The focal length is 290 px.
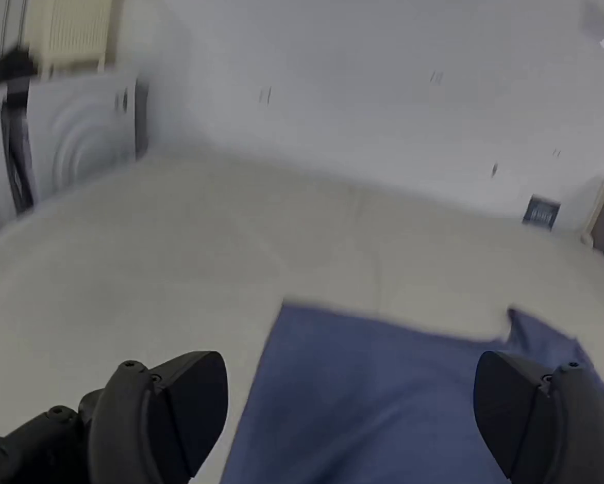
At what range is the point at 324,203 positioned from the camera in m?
0.882

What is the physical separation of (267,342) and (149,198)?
0.559 metres

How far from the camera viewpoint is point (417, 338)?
0.462 metres

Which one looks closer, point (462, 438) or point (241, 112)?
point (462, 438)

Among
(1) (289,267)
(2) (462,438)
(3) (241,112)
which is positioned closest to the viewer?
(2) (462,438)

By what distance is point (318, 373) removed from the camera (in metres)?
0.397

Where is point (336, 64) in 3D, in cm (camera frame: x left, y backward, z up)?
(-11.3, -96.2, 66.2)

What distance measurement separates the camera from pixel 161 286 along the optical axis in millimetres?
496

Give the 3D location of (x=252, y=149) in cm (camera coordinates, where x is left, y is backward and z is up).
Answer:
(22.0, -120.9, 38.8)

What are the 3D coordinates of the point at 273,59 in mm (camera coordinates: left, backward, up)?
(132, -1005, 706)

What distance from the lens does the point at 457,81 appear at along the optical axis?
2.866 feet

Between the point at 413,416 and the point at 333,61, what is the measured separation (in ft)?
3.638

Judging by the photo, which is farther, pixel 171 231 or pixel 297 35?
pixel 297 35

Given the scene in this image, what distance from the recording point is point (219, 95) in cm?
112.6

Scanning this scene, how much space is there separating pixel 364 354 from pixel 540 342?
0.370 metres

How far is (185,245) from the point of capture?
606 millimetres

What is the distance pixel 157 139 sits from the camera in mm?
1297

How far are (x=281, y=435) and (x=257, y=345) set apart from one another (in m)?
0.143

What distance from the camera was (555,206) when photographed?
974 mm

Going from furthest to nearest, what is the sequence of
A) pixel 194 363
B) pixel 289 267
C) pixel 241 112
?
pixel 241 112 → pixel 289 267 → pixel 194 363

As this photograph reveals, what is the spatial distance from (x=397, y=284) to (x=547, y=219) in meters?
1.020

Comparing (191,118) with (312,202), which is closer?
(312,202)

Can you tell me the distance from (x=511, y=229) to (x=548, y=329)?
587mm
